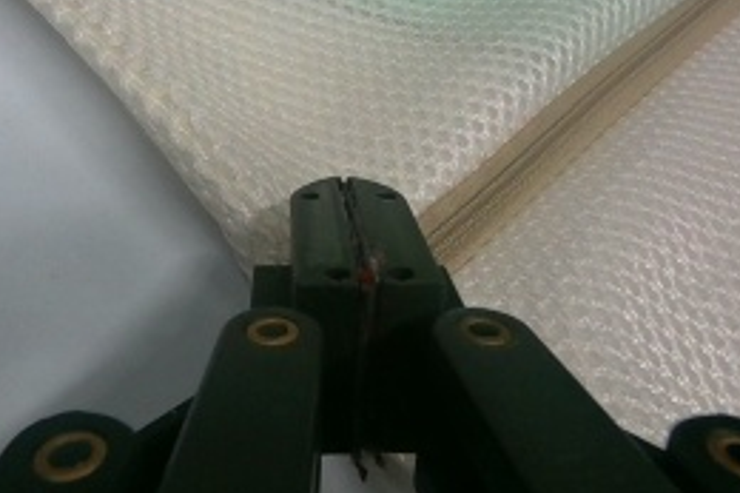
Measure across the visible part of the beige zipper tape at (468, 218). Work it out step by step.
True span ≈ 1.3 cm
Edges: (606, 59), (640, 98)
Apparent span = √((640 − 606)² + (98 − 59)²) = 52 px
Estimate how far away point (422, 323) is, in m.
0.074
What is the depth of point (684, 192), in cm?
13.3
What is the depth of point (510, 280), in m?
0.106
